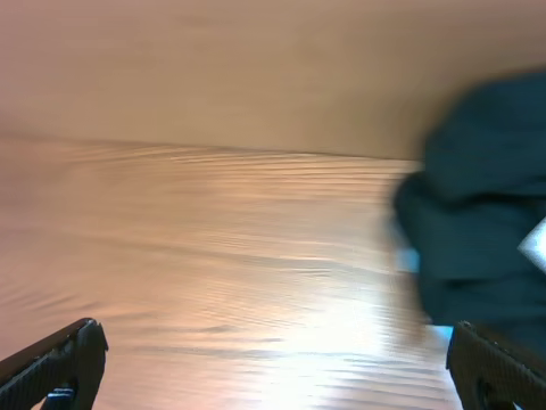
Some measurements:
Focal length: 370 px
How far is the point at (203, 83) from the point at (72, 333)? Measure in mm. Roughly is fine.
Approximately 368 mm.
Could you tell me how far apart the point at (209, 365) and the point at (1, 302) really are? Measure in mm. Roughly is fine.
Approximately 328 mm.
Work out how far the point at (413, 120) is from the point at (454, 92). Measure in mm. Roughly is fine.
Approximately 58 mm.
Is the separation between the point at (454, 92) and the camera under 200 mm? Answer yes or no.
No.
